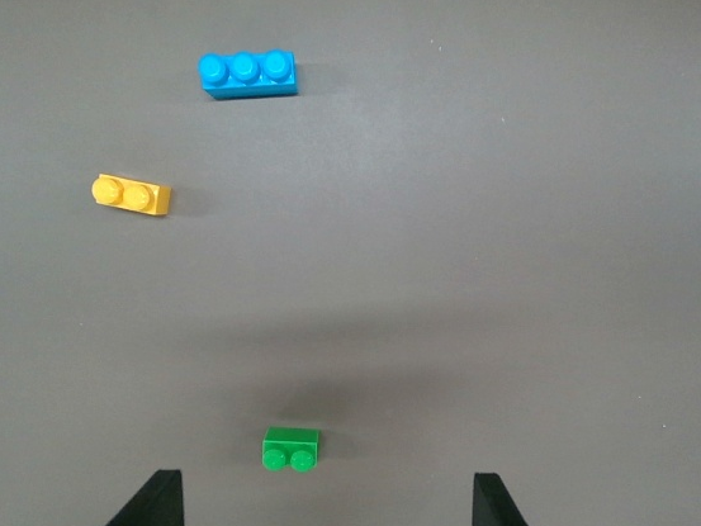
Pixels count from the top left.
Tell me if the yellow block is wider than 2 cm.
Yes.

narrower than 15 cm, the green two-stud brick seen at (292, 450)?
Yes.

checking depth order, the green two-stud brick seen at (292, 450) or the blue three-stud brick seen at (246, 74) nearer the camera?
The blue three-stud brick.

